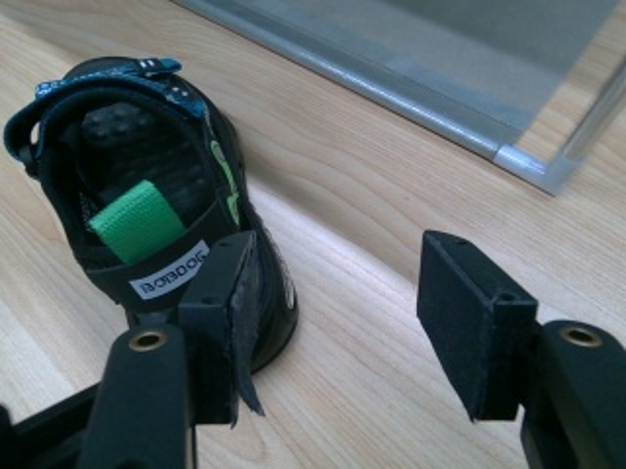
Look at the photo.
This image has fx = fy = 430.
[request] Would you say the spot at column 96, row 32 sits under 0.5 m away from the camera?
[reply] yes
[request] Would you say the spot at column 200, row 51 sits under 0.69 m away from the camera?
[reply] yes
[request] Would you say the spot at column 77, row 426 sits under 0.1 m away from the camera?
[reply] yes
